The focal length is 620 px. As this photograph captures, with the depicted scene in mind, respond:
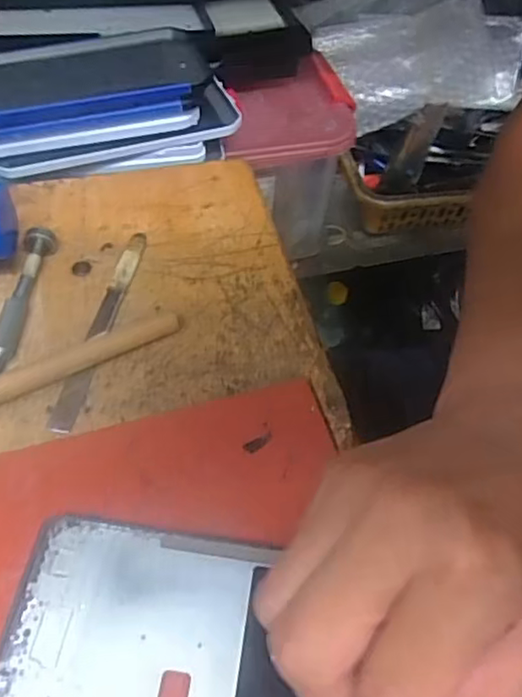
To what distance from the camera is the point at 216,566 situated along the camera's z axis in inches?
10.02

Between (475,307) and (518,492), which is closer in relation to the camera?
(518,492)

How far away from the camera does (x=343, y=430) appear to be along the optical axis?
302mm

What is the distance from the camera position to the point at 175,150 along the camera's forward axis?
1.399ft

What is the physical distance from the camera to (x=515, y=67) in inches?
22.80

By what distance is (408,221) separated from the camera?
0.613 m

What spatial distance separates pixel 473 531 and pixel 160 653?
0.123 metres

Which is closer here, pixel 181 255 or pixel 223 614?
pixel 223 614

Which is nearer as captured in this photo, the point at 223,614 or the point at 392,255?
the point at 223,614

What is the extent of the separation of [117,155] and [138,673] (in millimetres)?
306

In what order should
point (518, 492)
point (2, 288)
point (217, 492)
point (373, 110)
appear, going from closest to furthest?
point (518, 492), point (217, 492), point (2, 288), point (373, 110)

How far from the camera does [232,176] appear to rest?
0.406 meters

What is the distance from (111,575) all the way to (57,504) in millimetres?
40

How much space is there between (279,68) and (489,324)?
34.5 cm

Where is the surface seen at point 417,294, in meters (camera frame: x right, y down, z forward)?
(0.231, -0.082, 0.906)

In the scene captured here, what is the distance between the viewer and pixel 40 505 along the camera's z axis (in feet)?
0.883

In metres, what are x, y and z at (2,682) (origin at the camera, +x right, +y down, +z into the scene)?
(-0.087, 0.111, 0.231)

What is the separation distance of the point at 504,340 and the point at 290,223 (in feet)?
1.077

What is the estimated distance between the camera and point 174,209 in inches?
15.10

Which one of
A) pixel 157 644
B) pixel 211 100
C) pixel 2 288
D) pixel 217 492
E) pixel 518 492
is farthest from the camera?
pixel 211 100

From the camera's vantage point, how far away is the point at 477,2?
1.770 feet

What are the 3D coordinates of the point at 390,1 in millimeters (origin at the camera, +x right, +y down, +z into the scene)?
(133, -353, 586)

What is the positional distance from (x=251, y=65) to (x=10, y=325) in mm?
315
